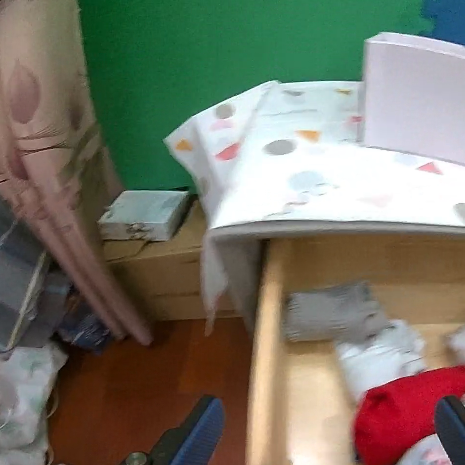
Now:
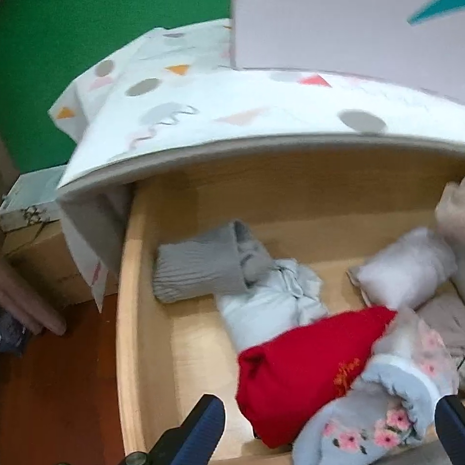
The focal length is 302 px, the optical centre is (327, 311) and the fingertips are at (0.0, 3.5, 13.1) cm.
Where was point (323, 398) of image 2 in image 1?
[423, 433]
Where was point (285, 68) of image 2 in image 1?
[404, 151]
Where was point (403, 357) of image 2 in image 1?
out of view
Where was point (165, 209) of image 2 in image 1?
[297, 259]
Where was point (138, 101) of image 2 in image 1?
[278, 162]
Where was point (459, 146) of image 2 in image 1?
out of view
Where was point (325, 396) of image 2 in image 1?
[425, 431]
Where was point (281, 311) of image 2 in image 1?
[391, 362]
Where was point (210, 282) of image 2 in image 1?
[336, 331]
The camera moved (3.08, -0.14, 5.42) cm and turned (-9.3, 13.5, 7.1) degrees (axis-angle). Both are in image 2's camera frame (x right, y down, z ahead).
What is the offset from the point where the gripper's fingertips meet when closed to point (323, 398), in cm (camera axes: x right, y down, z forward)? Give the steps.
In image 1: (423, 433)
Lens distortion: too large to triangulate
Estimated depth ≈ 16.3 cm
Right of the camera ≈ -0.2 cm
Down from the camera ≈ 4.9 cm
Offset = (right, down, depth) − fingertips = (-0.2, 4.9, 16.3) − (0.0, 3.5, 13.1) = (-0.2, 1.4, 3.2) cm
Is that point where the fingertips would close? no
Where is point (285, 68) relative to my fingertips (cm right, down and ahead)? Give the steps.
In image 1: (404, 151)
Lens distortion: too large to triangulate
Estimated depth ≈ 19.8 cm
Right of the camera ≈ -3.7 cm
Down from the camera ≈ -21.2 cm
Offset = (right, down, depth) − fingertips = (-3.7, -21.2, 19.8) − (0.0, 3.5, 13.1) = (-3.7, -24.7, 6.7) cm
Is that point where the fingertips would close? no
